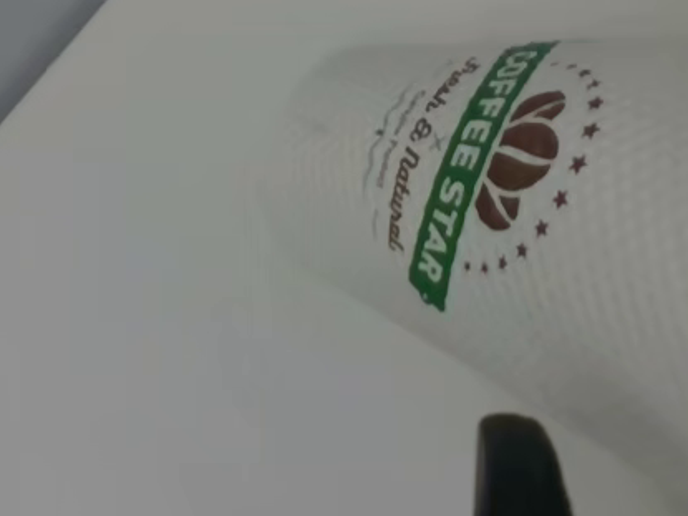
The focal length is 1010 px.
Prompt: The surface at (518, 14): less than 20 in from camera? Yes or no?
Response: Yes

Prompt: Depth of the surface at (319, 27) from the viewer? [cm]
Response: 32.5 cm

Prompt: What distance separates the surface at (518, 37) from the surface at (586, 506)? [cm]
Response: 12.8 cm

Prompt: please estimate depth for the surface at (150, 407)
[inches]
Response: 13.8 in

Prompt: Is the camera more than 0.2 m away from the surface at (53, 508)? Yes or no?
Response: Yes

